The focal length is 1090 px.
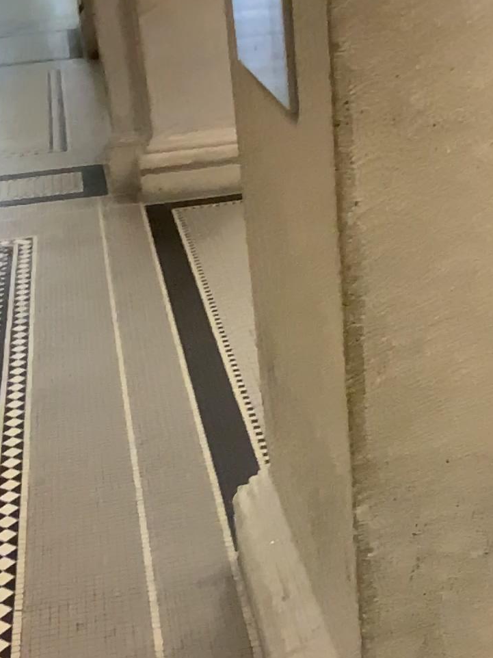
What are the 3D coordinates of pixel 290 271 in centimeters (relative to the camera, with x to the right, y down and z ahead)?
(7, -9, 170)

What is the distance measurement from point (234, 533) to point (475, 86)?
158cm

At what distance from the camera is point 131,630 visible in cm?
235

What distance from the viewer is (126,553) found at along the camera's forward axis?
103 inches

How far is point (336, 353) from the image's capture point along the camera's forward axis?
4.49ft

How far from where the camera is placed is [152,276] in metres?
4.35

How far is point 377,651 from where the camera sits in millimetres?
1596

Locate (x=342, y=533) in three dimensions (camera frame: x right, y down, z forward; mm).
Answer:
(133, 284, 1498)

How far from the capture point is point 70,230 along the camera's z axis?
4964mm

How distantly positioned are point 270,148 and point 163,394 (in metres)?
1.85

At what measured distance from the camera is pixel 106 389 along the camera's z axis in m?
3.46

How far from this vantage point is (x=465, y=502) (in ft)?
4.88

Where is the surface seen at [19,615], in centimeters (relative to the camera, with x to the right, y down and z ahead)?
(-51, 64, 242)

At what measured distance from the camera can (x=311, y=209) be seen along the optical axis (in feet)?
4.90
